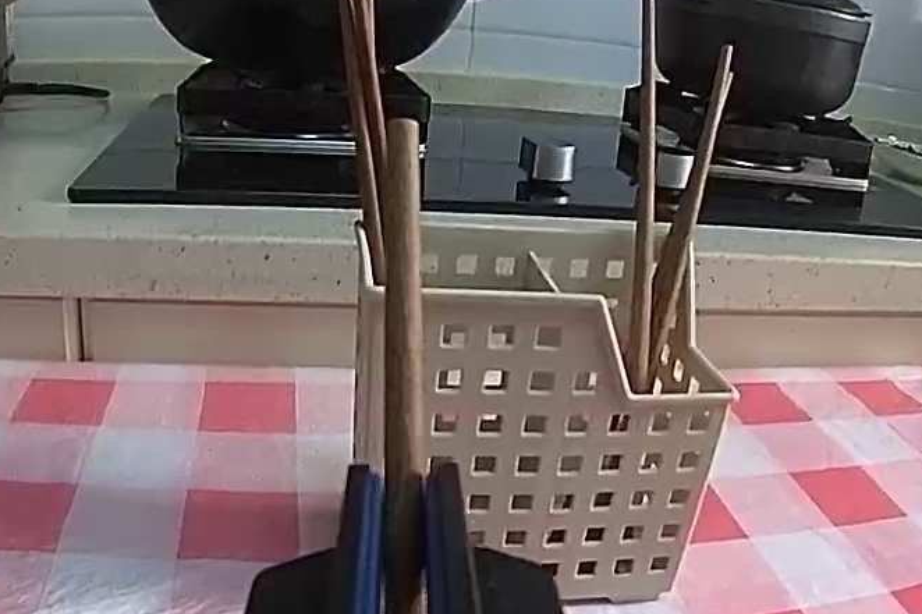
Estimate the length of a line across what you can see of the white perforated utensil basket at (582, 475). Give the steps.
True span: about 16.3 cm
Edges: (577, 228), (582, 598)
Apparent span = sqrt((582 - 577)^2 + (598 - 228)^2) = 370 px
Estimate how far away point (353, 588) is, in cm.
9.3
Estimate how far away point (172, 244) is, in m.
0.495
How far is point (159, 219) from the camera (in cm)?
52.6
